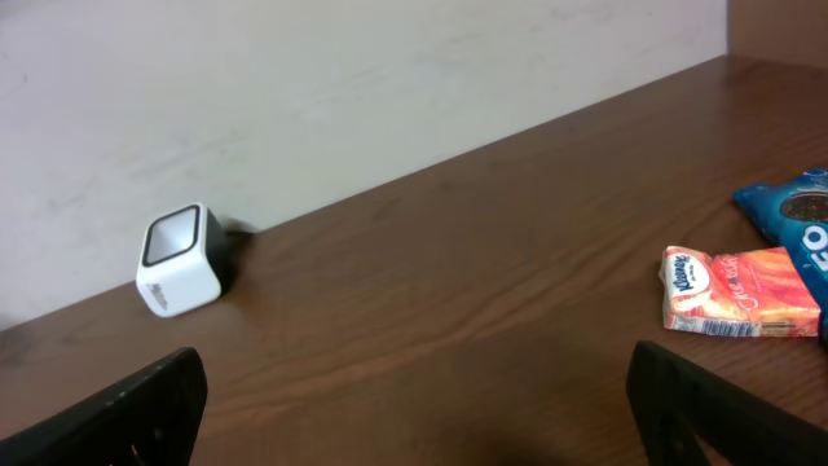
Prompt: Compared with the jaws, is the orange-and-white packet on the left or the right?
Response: right

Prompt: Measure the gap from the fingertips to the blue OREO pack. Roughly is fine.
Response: approx. 34 centimeters

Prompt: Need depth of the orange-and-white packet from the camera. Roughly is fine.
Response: approx. 25 centimeters

